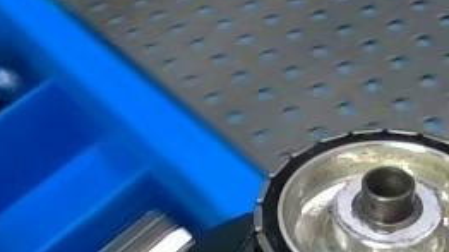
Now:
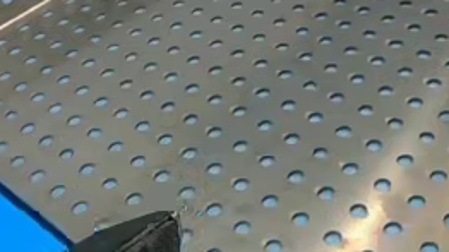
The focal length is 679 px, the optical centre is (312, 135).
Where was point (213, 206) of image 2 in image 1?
hidden
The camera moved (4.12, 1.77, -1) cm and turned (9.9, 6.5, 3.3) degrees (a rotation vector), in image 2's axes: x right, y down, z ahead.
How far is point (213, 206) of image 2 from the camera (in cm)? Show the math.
Match in image 1: hidden, so can't triangulate
Depth by eye ~ 24.2 cm
